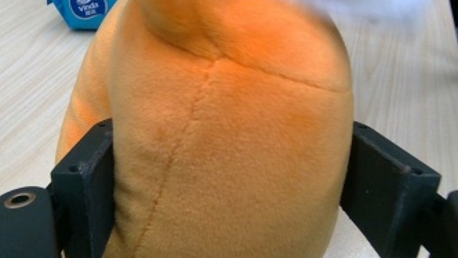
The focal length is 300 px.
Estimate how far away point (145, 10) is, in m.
0.062
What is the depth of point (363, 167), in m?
0.078
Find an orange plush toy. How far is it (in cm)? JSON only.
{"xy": [214, 72], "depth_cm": 5.9}
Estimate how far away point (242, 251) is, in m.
0.063
